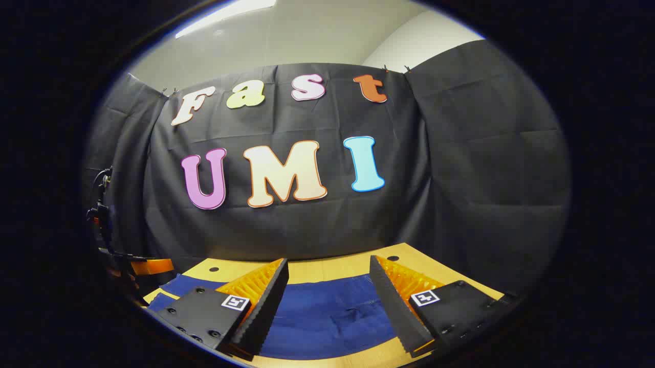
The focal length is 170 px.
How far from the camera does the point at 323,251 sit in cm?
74.0

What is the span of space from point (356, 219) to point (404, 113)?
85.9 centimetres

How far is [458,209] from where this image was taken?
0.720 meters

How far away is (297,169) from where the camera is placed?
29.02 inches

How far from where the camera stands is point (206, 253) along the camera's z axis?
625 millimetres

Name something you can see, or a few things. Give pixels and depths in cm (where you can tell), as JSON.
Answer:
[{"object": "worktop", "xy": [327, 270], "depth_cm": 59.9}, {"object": "jeans", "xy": [327, 315]}]

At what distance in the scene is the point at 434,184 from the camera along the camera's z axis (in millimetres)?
901

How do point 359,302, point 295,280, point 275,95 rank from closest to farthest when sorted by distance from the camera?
point 359,302 → point 295,280 → point 275,95

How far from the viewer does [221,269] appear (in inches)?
22.41

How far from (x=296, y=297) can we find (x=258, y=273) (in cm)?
45.2

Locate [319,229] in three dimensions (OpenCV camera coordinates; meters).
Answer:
(-0.040, 0.219, 0.742)

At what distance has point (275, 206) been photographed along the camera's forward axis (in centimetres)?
70.8

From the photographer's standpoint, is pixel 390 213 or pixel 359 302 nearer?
pixel 359 302

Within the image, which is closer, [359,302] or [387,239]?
[359,302]

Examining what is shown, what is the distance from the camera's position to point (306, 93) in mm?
823

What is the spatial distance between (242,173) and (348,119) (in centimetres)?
64.5

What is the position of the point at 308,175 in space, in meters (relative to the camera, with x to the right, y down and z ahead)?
(-0.089, -0.064, 0.748)

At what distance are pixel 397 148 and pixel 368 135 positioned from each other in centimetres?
19.6
